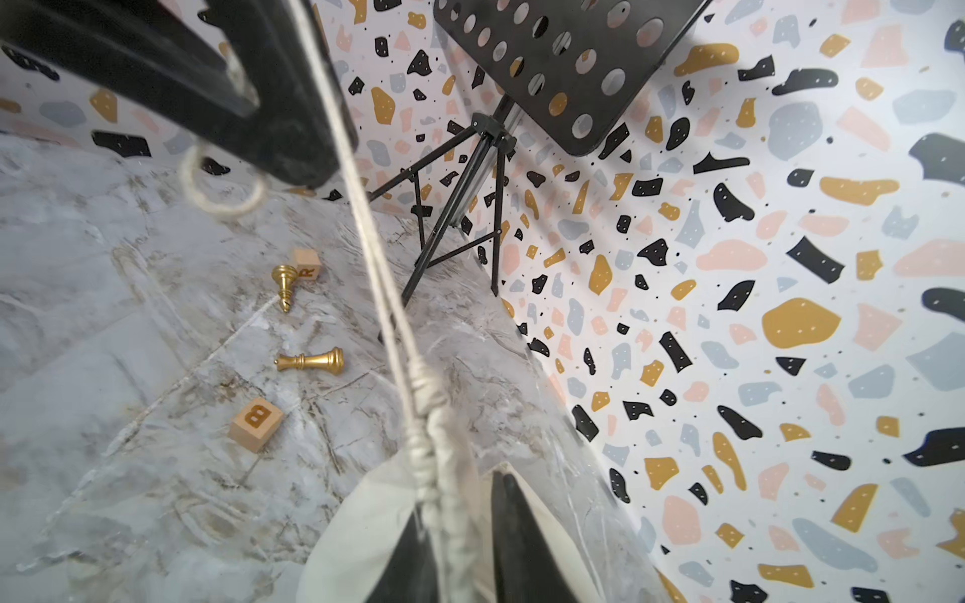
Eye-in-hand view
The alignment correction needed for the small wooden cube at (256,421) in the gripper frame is 7.8 in to the left and 5.5 in down.
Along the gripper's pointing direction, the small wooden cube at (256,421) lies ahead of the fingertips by 6.3 in.
